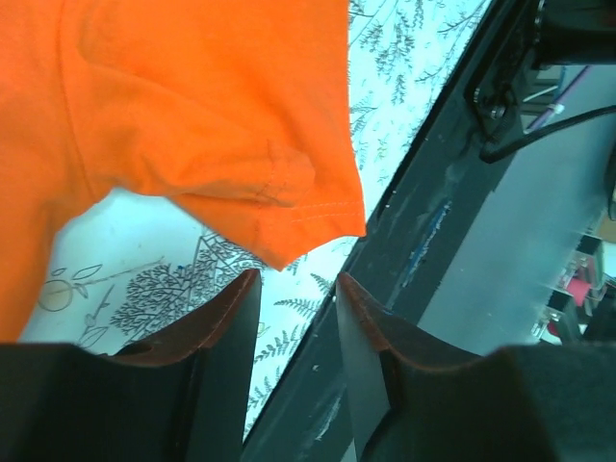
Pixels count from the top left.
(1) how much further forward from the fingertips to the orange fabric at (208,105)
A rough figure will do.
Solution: roughly 5 centimetres
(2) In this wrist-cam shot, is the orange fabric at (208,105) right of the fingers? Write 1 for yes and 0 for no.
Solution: 0
